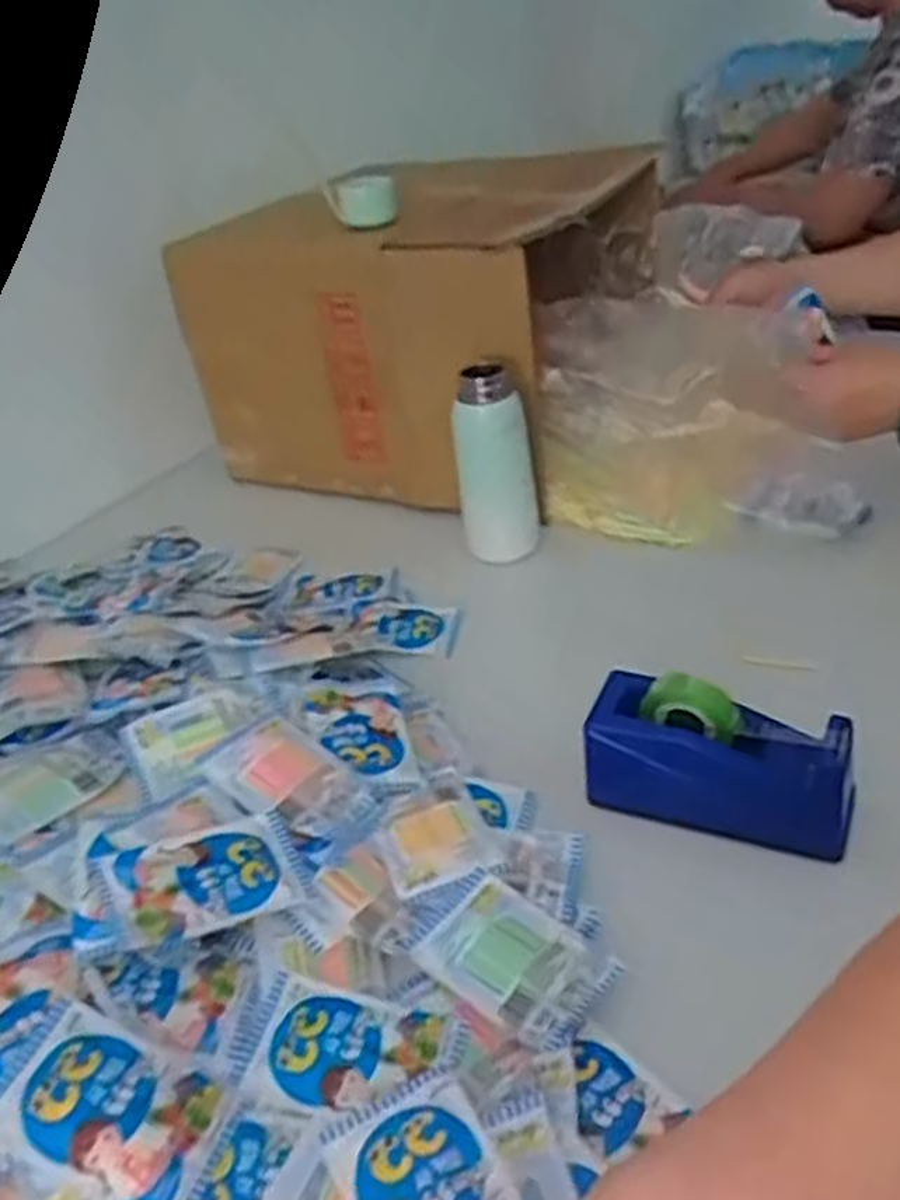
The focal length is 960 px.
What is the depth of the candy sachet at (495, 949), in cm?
49.4
